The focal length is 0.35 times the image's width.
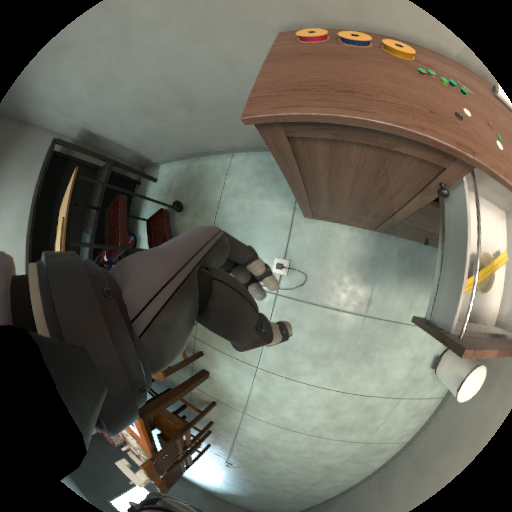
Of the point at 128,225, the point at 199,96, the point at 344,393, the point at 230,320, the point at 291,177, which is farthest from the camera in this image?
the point at 128,225

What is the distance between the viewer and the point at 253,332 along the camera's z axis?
90mm

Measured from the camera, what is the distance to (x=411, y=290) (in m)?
0.768

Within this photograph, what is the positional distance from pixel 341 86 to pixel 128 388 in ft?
1.347

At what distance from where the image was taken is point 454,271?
0.224m

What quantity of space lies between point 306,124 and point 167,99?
0.961 metres

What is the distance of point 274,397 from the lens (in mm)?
1034

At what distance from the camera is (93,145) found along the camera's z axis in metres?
1.052

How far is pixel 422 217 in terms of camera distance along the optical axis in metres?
0.427

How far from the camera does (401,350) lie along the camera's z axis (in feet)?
2.461

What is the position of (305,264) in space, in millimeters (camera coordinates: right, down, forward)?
(291, 50, 1030)

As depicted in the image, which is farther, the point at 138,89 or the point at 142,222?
the point at 142,222

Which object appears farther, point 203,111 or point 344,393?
point 344,393

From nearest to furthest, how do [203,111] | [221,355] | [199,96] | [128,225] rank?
[199,96], [203,111], [221,355], [128,225]

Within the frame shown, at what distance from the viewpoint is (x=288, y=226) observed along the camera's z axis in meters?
1.080

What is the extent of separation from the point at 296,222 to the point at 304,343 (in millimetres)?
752

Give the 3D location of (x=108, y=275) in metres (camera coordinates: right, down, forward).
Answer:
(-0.049, 0.006, 0.045)

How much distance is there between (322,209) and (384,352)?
94.5 cm

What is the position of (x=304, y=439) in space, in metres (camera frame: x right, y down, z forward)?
(0.406, 1.535, 0.898)

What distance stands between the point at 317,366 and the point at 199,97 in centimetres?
171.8

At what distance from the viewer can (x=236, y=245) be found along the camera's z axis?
0.142 meters

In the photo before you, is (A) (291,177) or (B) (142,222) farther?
(B) (142,222)

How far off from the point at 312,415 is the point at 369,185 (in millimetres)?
1473
